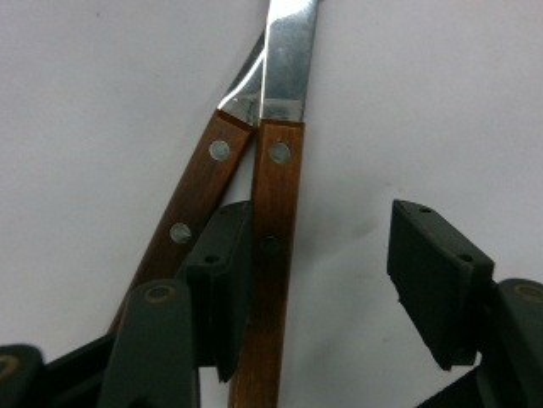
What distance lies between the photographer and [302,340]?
4.94 inches

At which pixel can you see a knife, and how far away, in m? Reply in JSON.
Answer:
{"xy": [277, 196], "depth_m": 0.095}

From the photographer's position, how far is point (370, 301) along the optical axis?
12.5cm

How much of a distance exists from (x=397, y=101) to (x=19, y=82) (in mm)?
113

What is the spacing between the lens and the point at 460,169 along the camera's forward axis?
119 millimetres

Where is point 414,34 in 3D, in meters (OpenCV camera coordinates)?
(0.045, -0.053, 0.112)

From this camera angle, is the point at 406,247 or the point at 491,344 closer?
the point at 491,344

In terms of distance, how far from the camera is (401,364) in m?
0.129

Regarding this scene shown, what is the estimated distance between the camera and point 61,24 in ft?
0.356

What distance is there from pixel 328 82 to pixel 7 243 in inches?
4.35

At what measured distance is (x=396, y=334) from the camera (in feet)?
0.416

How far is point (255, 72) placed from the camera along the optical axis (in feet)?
0.366

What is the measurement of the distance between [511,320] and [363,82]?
81 mm

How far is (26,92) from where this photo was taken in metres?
0.111

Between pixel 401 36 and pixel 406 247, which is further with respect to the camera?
pixel 401 36

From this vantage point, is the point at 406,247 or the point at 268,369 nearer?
the point at 406,247

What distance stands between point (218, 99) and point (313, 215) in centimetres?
4.7

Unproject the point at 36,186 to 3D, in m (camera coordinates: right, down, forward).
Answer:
(-0.071, -0.005, 0.115)
